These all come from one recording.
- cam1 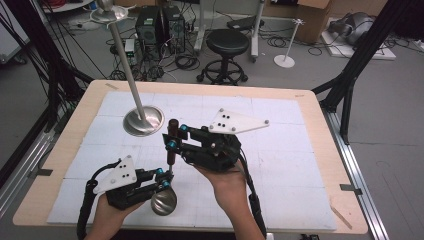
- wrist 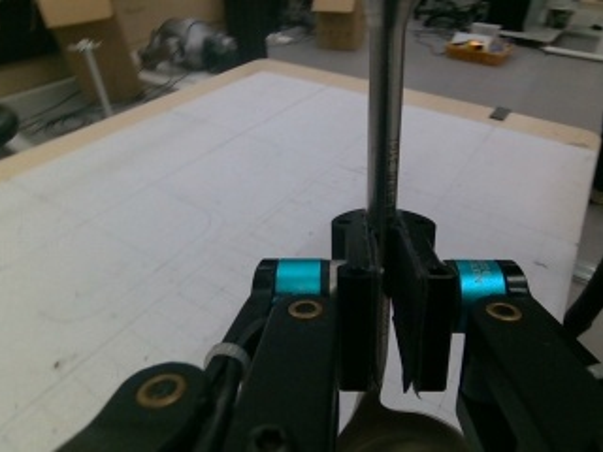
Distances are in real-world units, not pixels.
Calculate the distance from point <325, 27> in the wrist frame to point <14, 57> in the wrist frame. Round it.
Around 1.9 m
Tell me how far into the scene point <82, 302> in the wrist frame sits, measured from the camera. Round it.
Around 0.3 m
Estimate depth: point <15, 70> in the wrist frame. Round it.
Around 2.4 m
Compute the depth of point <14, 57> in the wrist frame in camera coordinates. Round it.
Around 2.4 m
